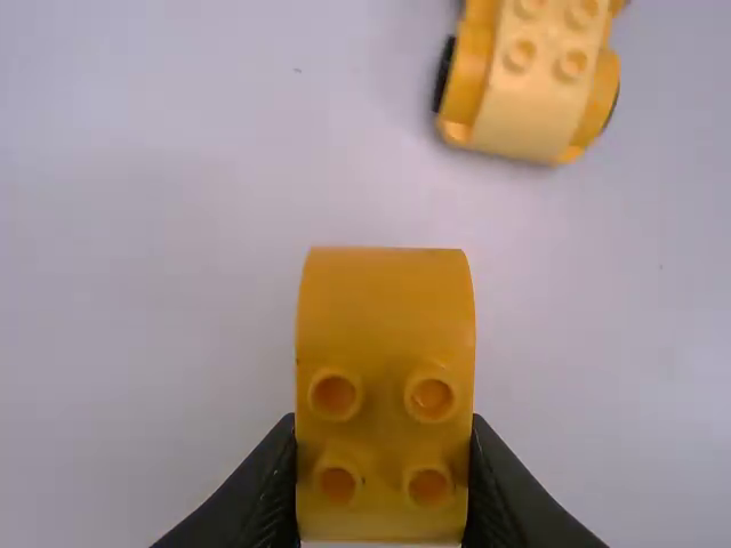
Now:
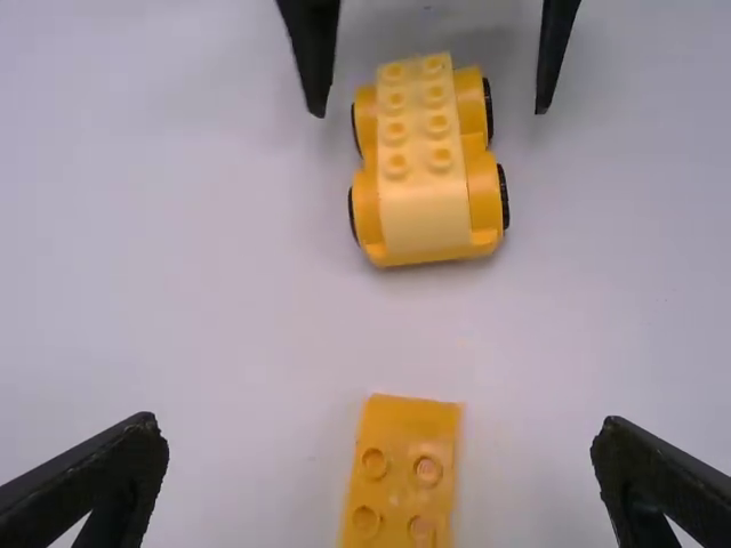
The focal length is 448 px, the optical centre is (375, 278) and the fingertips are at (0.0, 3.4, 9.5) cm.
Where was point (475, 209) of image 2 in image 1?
[578, 127]
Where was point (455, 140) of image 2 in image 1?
[595, 43]
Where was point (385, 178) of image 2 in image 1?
[503, 63]
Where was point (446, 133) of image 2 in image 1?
[589, 26]
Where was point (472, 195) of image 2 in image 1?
[584, 116]
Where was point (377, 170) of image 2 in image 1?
[496, 45]
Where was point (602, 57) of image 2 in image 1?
out of view
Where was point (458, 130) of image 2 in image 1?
[602, 28]
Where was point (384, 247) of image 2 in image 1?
[469, 133]
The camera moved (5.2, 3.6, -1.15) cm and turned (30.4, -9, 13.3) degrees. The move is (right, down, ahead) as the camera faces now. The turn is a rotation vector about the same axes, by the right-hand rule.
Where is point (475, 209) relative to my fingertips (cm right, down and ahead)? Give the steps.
Match in image 1: (578, 127)
Lens distortion: small
Without the rotation = (578, 127) rotated by (-30.4, 9, -13.3) degrees = (640, 315)
Disparity in x = 640 - 475 = 165 px
Pixels from centre = 640 - 375 = 265 px
Depth = (focal length * move right - pixels from centre * move ahead) / disparity = (448 * 5.2 - 265 * (-1.15)) / 165 = (2329.6 - (-304.75)) / 165 = 2634.35 / 165 = 16.0 cm
Right of the camera = (x - centre x) * depth / focal length = (475 - 375) * 16.0 / 448 = 3.6 cm
Down from the camera = (y - centre y) * depth / focal length = (209 - 278) * 16.0 / 448 = -2.5 cm
From the fingertips = (right, down, depth) - fingertips = (3.6, -2.5, 16.0) - (0.0, 3.4, 9.5) = (3.6, -5.9, 6.5) cm
Would closing now pinch that exact spot? no
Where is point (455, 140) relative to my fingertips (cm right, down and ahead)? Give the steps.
Match in image 1: (595, 43)
Lens distortion: small
Without the rotation = (595, 43) rotated by (-30.4, 9, -13.3) degrees = (618, 243)
Disparity in x = 618 - 455 = 163 px
Pixels from centre = 618 - 375 = 243 px
Depth = (focal length * move right - pixels from centre * move ahead) / disparity = (448 * 5.2 - 243 * (-1.15)) / 163 = (2329.6 - (-279.45)) / 163 = 2609.05 / 163 = 16.0 cm
Right of the camera = (x - centre x) * depth / focal length = (455 - 375) * 16.0 / 448 = 2.9 cm
Down from the camera = (y - centre y) * depth / focal length = (140 - 278) * 16.0 / 448 = -4.9 cm
From the fingertips = (right, down, depth) - fingertips = (2.9, -4.9, 16.0) - (0.0, 3.4, 9.5) = (2.9, -8.3, 6.5) cm
Would closing now pinch that exact spot? no
